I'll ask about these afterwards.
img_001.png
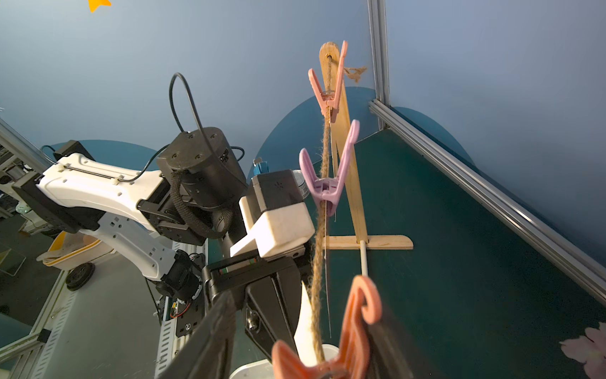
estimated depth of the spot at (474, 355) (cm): 45.0
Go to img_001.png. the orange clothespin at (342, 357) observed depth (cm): 9.4
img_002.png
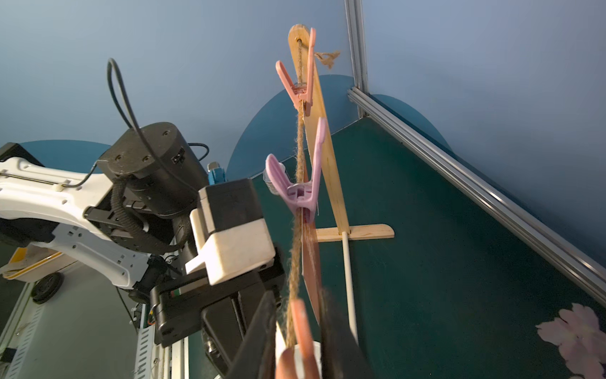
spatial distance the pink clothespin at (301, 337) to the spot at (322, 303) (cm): 1.0
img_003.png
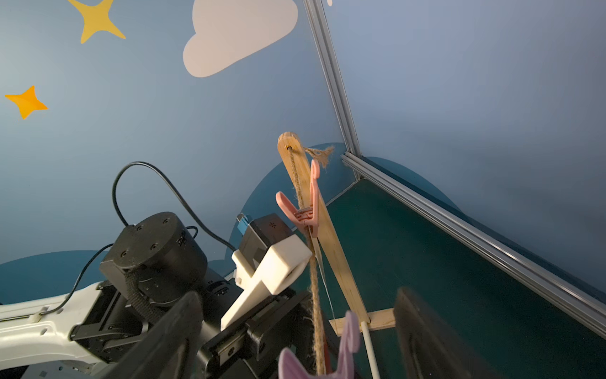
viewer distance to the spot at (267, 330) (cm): 16.9
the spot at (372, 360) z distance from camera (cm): 48.0
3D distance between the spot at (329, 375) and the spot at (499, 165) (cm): 44.8
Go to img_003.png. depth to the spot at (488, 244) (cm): 49.7
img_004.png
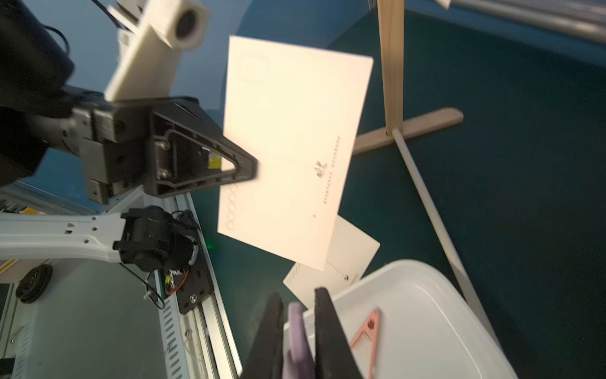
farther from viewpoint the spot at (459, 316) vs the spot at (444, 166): spot at (444, 166)
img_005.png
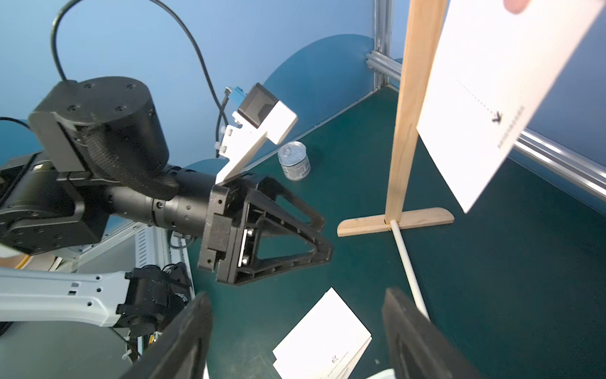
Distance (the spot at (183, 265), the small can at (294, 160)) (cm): 33.8
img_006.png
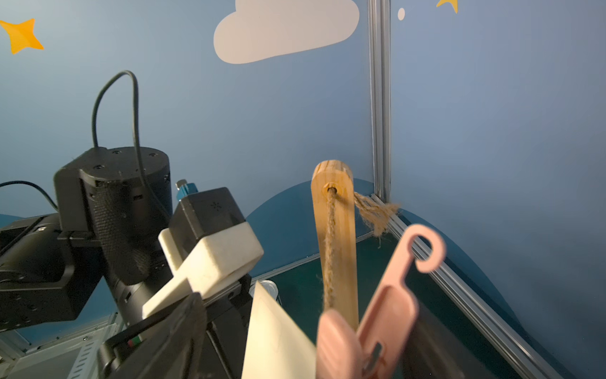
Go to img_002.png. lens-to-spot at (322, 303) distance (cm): 7.6
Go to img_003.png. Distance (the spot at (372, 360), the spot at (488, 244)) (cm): 30.8
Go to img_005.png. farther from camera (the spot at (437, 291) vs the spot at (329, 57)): spot at (329, 57)
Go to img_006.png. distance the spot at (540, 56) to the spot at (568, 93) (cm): 5.1
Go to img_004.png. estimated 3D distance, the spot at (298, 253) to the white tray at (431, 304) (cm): 23.9
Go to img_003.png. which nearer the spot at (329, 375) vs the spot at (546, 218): spot at (329, 375)
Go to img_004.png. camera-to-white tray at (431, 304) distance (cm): 34.2
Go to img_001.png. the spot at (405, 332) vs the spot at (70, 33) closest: spot at (405, 332)
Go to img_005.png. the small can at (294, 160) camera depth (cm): 58.1
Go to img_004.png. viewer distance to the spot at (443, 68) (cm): 49.7
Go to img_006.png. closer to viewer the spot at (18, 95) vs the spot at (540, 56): spot at (540, 56)
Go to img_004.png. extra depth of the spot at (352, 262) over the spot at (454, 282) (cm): 5.4
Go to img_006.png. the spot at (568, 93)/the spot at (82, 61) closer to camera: spot at (568, 93)
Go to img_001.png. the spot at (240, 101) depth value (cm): 67.4
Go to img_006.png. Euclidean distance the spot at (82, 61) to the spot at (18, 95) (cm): 11.8
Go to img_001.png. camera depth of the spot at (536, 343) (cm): 43.9
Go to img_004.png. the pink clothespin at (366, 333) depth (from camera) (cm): 35.0
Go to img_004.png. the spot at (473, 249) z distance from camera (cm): 36.0
